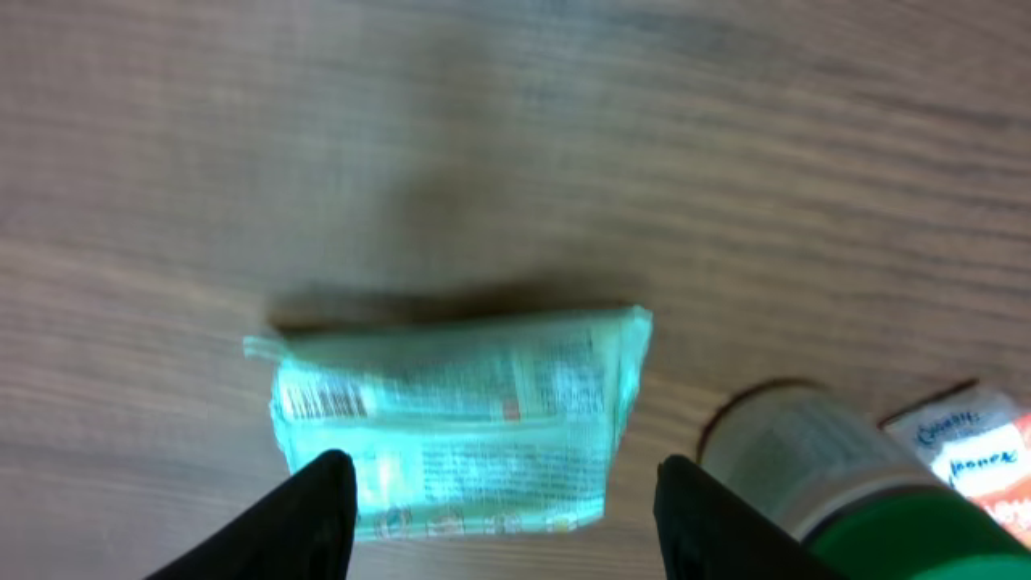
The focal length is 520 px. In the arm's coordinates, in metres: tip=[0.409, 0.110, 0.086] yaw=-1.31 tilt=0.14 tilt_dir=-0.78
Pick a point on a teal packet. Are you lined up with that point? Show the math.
Teal packet: at (474, 410)
Where the gripper would land: (479, 298)
Error right in the image ≈ -0.004 m
Error up in the image ≈ -0.023 m
Image right, in the arm's axes = (cos(yaw), sin(yaw)) = (cos(-1.31), sin(-1.31)) = (0.258, -0.966)
Image up, in the arm's axes = (-sin(yaw), cos(yaw)) = (0.966, 0.258)
Move = error right × image right + error up × image up = -0.004 × (0.258, -0.966) + (-0.023) × (0.966, 0.258) = (-0.023, -0.002) m
New position = tip + move = (0.409, 0.110) + (-0.023, -0.002) = (0.386, 0.108) m
Distance to move = √((-0.023)² + (-0.002)²) = 0.023 m
Lined up (within 0.02 m)? 0.023 ≥ 0.02, so no
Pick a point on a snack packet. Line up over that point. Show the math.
Snack packet: at (964, 429)
Where the gripper would land: (479, 298)
Error right in the image ≈ 0.186 m
Error up in the image ≈ -0.055 m
Image right, in the arm's axes = (cos(yaw), sin(yaw)) = (cos(-1.31), sin(-1.31)) = (0.258, -0.966)
Image up, in the arm's axes = (-sin(yaw), cos(yaw)) = (0.966, 0.258)
Move = error right × image right + error up × image up = 0.186 × (0.258, -0.966) + (-0.055) × (0.966, 0.258) = (-0.005, -0.194) m
New position = tip + move = (0.409, 0.110) + (-0.005, -0.194) = (0.404, -0.084) m
Distance to move = √((-0.005)² + (-0.194)²) = 0.194 m
Lined up already (within 0.02 m)? 0.194 ≥ 0.02, so no
